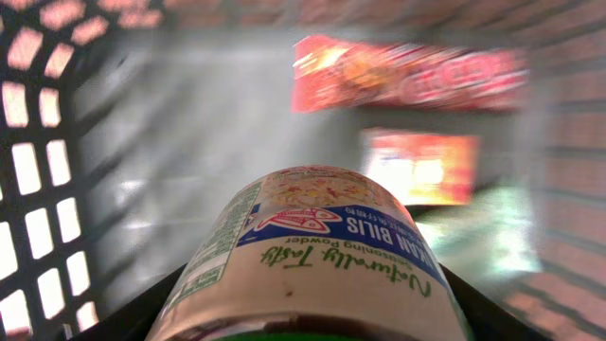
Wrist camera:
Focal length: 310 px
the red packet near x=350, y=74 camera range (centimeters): 21.3
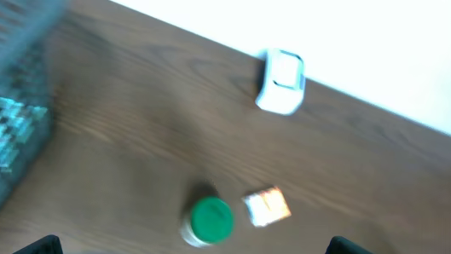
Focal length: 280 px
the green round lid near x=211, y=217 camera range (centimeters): 42.0
